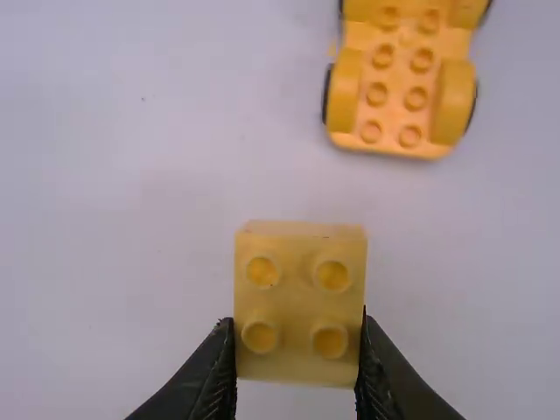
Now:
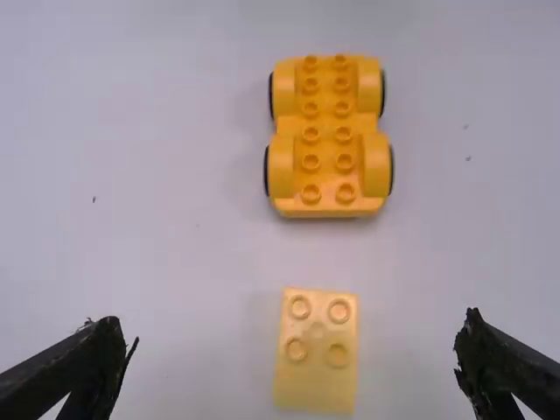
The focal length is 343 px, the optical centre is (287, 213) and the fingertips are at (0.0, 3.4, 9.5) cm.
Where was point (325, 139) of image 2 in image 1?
[399, 63]
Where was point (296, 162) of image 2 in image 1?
[360, 90]
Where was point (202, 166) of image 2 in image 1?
[255, 71]
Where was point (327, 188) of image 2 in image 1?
[391, 127]
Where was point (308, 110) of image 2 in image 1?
[386, 18]
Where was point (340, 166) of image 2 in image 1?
[411, 102]
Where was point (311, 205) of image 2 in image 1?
[369, 143]
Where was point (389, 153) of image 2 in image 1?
[473, 91]
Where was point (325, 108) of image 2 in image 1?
[407, 15]
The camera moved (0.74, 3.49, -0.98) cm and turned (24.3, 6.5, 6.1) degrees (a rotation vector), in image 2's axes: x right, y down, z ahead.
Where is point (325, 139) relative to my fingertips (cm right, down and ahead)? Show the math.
Same point in image 1: (399, 63)
Lens distortion: small
Corrected for the turn = (399, 63) rotated by (-24.3, -6.5, -6.1) degrees = (342, 211)
Shift in y = 211 - 139 = 72 px
Pixels from centre = 211 - 213 = -2 px
Depth = (focal length * move down - pixels from centre * move ahead) / shift = (343 * 3.49 - (-2) * (-0.98)) / 72 = (1197.07 - 1.96) / 72 = 1195.11 / 72 = 16.6 cm
Right of the camera = (x - centre x) * depth / focal length = (325 - 287) * 16.6 / 343 = 1.8 cm
Down from the camera = (y - centre y) * depth / focal length = (139 - 213) * 16.6 / 343 = -3.6 cm
Offset = (right, down, depth) - fingertips = (1.8, -3.6, 16.6) - (0.0, 3.4, 9.5) = (1.8, -7.0, 7.1) cm
If I closed now, would that point be between the fingertips? no
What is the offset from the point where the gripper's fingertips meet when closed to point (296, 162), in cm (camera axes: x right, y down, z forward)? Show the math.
Same point in image 1: (360, 90)
Lens distortion: small
Corrected for the turn = (360, 90) rotated by (-24.3, -6.5, -6.1) degrees = (312, 237)
Shift in y = 237 - 162 = 75 px
Pixels from centre = 237 - 213 = 24 px
Depth = (focal length * move down - pixels from centre * move ahead) / shift = (343 * 3.49 - 24 * (-0.98)) / 75 = (1197.07 - (-23.52)) / 75 = 1220.59 / 75 = 16.3 cm
Right of the camera = (x - centre x) * depth / focal length = (296 - 287) * 16.3 / 343 = 0.4 cm
Down from the camera = (y - centre y) * depth / focal length = (162 - 213) * 16.3 / 343 = -2.4 cm
Offset = (right, down, depth) - fingertips = (0.4, -2.4, 16.3) - (0.0, 3.4, 9.5) = (0.4, -5.8, 6.8) cm
If I closed now, would that point be between the fingertips? no
